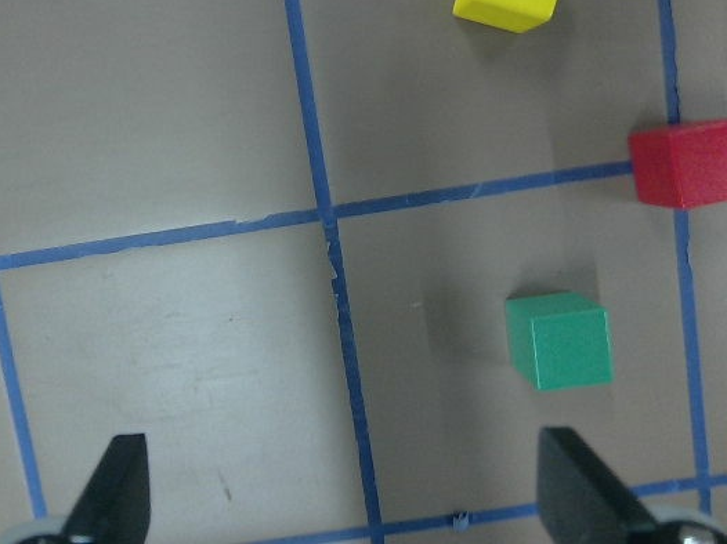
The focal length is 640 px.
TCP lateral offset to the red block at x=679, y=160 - 22.4 cm right
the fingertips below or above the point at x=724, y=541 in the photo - above
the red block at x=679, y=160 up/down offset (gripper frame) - 6.4 cm up
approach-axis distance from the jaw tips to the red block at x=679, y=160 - 24.0 cm
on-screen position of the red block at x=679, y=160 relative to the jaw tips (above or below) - above
